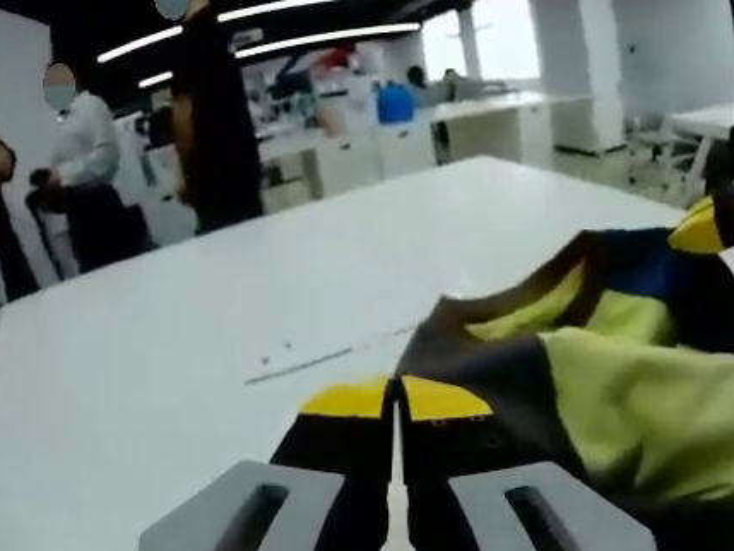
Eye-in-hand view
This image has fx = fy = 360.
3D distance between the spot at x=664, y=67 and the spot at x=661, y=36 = 39 cm
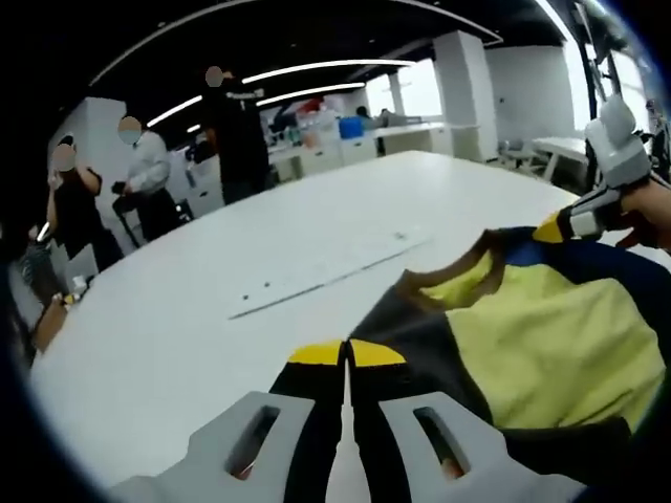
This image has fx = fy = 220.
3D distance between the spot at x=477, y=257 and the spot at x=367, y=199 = 30 cm
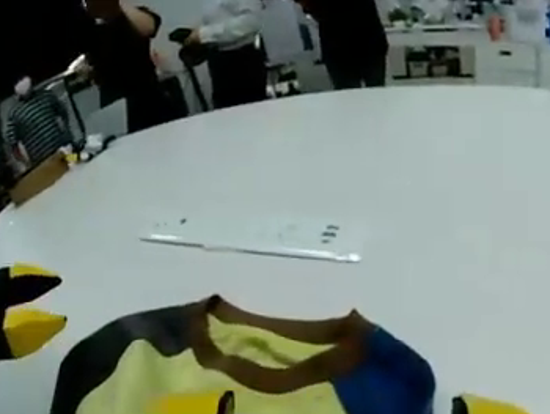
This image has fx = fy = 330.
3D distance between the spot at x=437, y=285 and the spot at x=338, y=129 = 37 cm
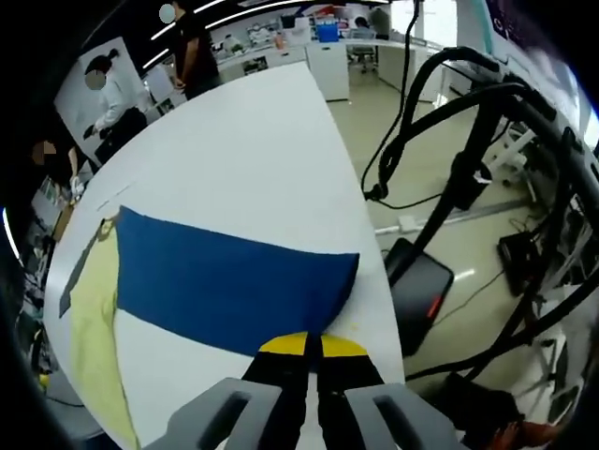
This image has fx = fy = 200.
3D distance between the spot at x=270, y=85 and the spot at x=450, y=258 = 111 cm
